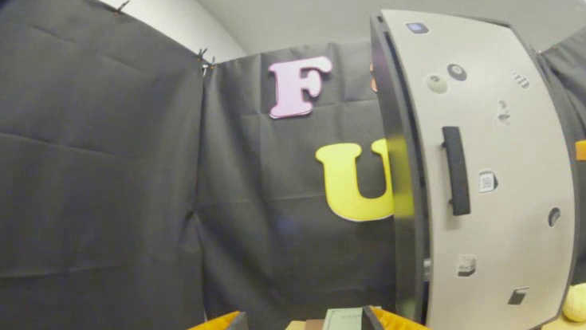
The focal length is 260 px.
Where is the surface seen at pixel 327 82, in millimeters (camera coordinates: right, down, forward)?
(152, -430, 1101)

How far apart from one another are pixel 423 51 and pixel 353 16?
222.1 centimetres

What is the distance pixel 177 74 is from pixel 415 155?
1133 millimetres

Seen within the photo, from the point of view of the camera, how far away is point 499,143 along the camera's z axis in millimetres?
376

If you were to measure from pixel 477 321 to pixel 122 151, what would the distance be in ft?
3.63

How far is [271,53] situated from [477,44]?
1029 mm

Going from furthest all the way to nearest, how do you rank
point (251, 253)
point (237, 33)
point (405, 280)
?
point (237, 33) → point (251, 253) → point (405, 280)

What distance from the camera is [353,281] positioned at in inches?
32.66

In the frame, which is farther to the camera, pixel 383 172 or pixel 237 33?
pixel 237 33

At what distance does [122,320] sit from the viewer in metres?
0.51

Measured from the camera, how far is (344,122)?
1.02m

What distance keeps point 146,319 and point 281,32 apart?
113.85 inches

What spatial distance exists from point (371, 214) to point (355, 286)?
0.32 meters

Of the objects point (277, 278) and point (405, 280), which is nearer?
point (405, 280)

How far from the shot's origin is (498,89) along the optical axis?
393 mm

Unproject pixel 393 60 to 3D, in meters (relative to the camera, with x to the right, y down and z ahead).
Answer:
(0.212, -0.263, 0.478)

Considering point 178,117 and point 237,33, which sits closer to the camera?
point 178,117

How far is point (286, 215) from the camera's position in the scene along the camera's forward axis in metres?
0.97

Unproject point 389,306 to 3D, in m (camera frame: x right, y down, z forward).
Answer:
(0.356, 0.589, 0.755)

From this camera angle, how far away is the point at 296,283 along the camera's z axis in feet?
2.91

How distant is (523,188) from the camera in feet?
1.12

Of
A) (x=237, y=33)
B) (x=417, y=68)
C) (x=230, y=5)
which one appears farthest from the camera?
(x=237, y=33)

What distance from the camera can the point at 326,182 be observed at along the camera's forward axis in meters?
0.96
